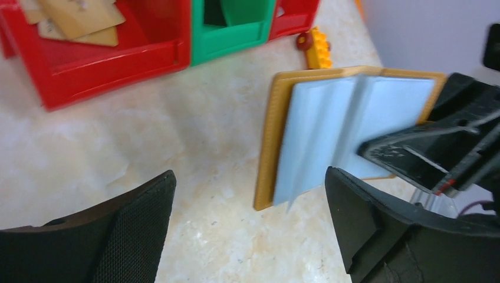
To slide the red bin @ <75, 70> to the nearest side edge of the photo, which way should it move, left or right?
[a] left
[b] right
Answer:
a
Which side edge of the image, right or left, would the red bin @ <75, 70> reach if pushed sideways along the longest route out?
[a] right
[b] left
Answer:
a
